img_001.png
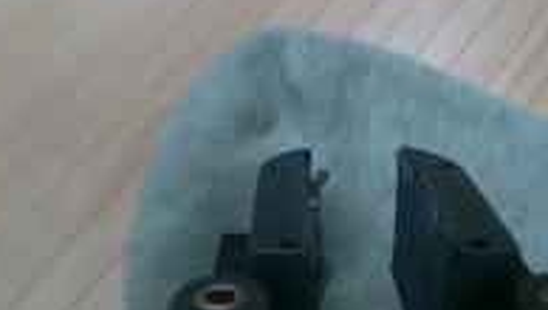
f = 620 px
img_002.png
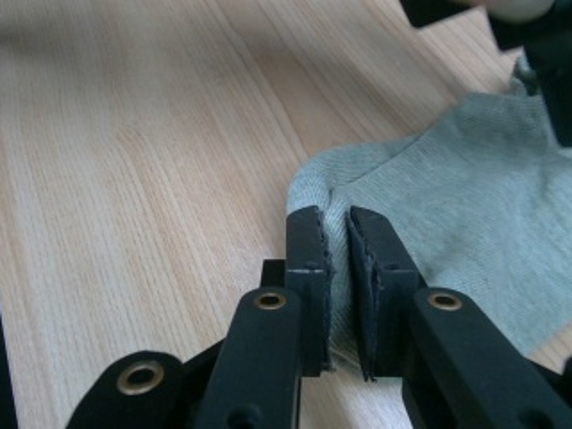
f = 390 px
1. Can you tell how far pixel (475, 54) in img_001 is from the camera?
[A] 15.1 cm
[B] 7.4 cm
A
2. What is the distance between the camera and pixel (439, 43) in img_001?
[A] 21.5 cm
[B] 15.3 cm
B
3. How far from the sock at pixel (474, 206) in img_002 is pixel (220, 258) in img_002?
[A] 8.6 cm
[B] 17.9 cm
A
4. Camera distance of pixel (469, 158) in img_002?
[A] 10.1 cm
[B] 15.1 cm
B
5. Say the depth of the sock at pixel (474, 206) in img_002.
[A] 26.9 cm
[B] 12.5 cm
B
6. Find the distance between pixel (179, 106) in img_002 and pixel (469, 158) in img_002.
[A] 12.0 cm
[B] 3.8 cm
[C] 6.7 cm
A
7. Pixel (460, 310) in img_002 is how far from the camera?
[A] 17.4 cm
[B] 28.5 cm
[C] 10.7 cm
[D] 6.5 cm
D
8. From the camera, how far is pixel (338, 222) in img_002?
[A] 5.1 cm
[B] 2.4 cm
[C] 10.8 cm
C
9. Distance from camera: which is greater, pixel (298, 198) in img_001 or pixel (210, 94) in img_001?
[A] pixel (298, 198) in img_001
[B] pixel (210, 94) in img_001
B
